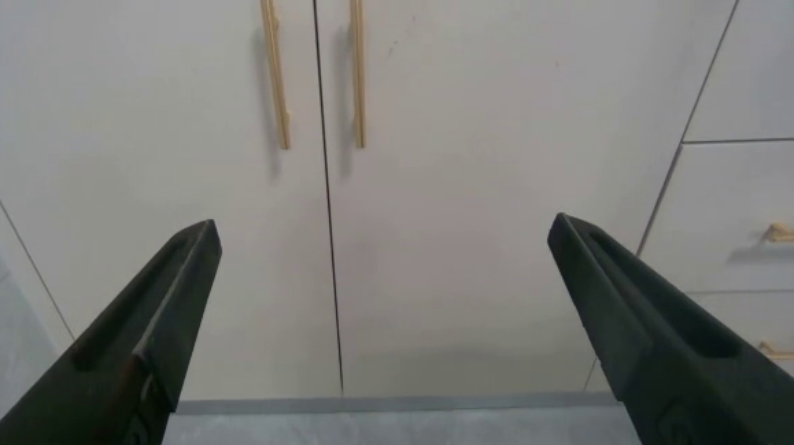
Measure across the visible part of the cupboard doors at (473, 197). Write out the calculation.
Physical size ≈ 37.4 cm
Opposite edges: (331, 197), (656, 197)
Size in pixels = 656 - 331 = 325 px
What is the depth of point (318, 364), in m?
0.67
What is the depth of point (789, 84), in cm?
44.1
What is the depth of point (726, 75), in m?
0.44
